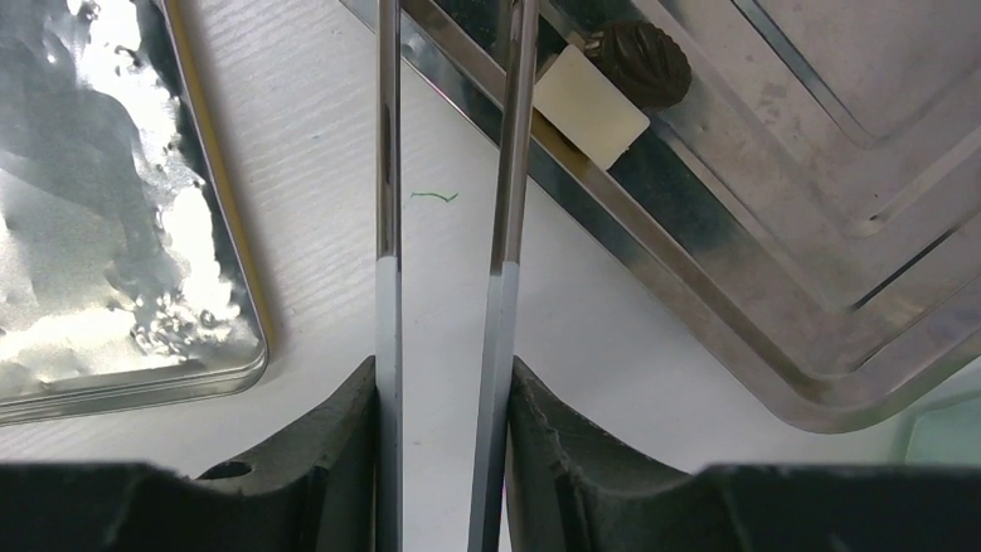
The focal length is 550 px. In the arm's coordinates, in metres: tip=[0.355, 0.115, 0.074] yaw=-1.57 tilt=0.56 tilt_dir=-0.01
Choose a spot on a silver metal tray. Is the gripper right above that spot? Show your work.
Silver metal tray: at (86, 309)
Where the gripper would land: (444, 292)
Offset right in the picture: about -0.142 m
Offset up in the picture: about -0.007 m
Picture right, in the arm's axes = (cos(yaw), sin(yaw)) = (cos(-1.57), sin(-1.57)) = (0.001, -1.000)
Picture up, in the arm's axes = (-sin(yaw), cos(yaw)) = (1.000, 0.001)
Move = offset right * picture right + offset up * picture up = -0.142 * (0.001, -1.000) + (-0.007) * (1.000, 0.001) = (-0.007, 0.142) m
Target = tip + move = (0.355, 0.115) + (-0.007, 0.142) = (0.348, 0.257) m
Length of the move = sqrt((-0.007)^2 + 0.142^2) = 0.142 m
Lined up (within 0.02 m)? 0.142 >= 0.02, so no
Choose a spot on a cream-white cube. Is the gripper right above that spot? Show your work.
Cream-white cube: at (579, 101)
Where the gripper would land: (444, 292)
Offset right in the picture: about 0.043 m
Offset up in the picture: about 0.069 m
Picture right, in the arm's axes = (cos(yaw), sin(yaw)) = (cos(-1.57), sin(-1.57)) = (0.001, -1.000)
Picture up, in the arm's axes = (-sin(yaw), cos(yaw)) = (1.000, 0.001)
Move = offset right * picture right + offset up * picture up = 0.043 * (0.001, -1.000) + 0.069 * (1.000, 0.001) = (0.069, -0.043) m
Target = tip + move = (0.355, 0.115) + (0.069, -0.043) = (0.424, 0.072) m
Length of the move = sqrt(0.069^2 + (-0.043)^2) = 0.081 m
Lined up (within 0.02 m)? 0.081 >= 0.02, so no
